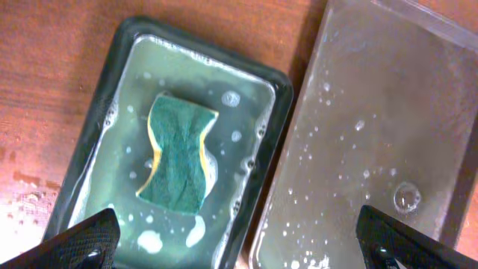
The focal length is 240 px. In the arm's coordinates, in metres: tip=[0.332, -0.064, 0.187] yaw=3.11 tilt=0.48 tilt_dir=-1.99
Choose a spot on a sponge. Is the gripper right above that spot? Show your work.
Sponge: pixel (181, 120)
Where the gripper would land: (207, 162)
Error right in the image ≈ -0.027 m
Error up in the image ≈ 0.045 m
Image right, in the arm's axes = (cos(yaw), sin(yaw)) = (cos(3.11), sin(3.11)) = (-1.000, 0.032)
Image up, in the arm's axes = (-sin(yaw), cos(yaw)) = (-0.032, -1.000)
Move = error right × image right + error up × image up = -0.027 × (-1.000, 0.032) + 0.045 × (-0.032, -1.000) = (0.026, -0.046) m
Goal = tip + move = (0.332, -0.064) + (0.026, -0.046) = (0.358, -0.110) m
Distance to move = √(0.026² + (-0.046)²) = 0.053 m
Lined up (within 0.02 m)? 0.053 ≥ 0.02, so no
